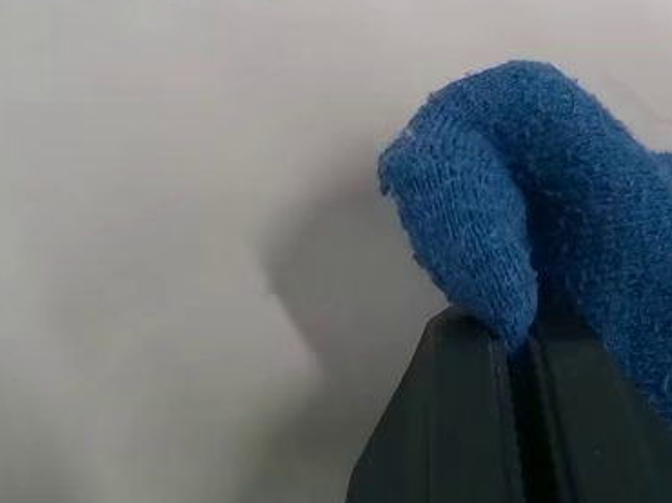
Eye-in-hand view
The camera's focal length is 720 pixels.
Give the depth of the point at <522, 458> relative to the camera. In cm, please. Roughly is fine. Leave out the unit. 7
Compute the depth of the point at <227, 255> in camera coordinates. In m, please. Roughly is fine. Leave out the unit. 0.12
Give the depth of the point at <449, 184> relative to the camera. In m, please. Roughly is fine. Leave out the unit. 0.09
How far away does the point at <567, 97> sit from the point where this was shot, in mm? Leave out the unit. 92
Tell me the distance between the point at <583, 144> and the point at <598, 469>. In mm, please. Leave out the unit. 46
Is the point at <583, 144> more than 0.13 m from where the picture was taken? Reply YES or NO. NO
